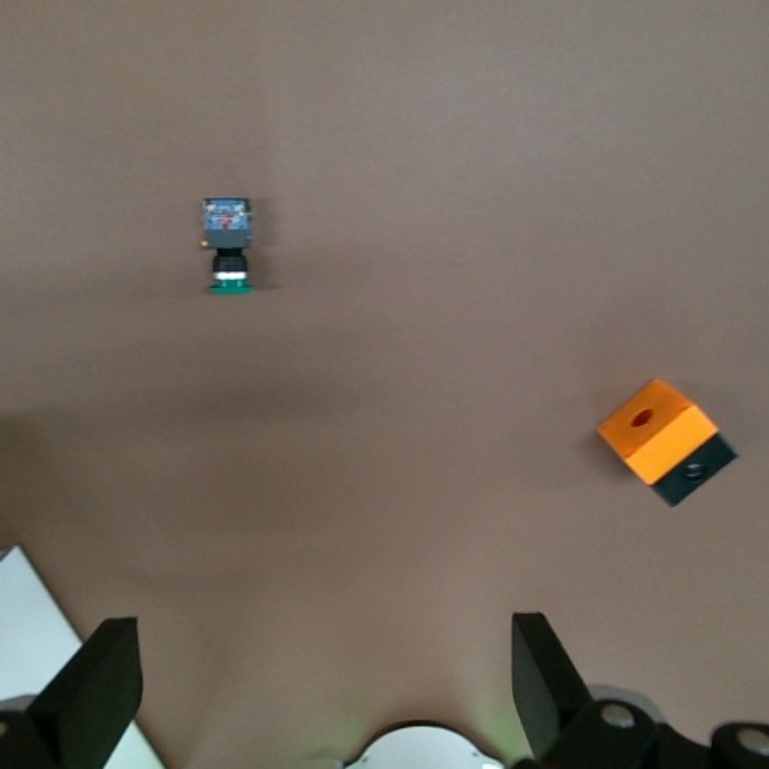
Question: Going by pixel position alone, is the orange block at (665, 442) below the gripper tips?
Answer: No.

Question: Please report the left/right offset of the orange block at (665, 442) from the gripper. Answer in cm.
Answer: That's 26.2 cm to the right.

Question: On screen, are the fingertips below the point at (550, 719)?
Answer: No.

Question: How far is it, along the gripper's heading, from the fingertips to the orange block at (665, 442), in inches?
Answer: 14.2 in.

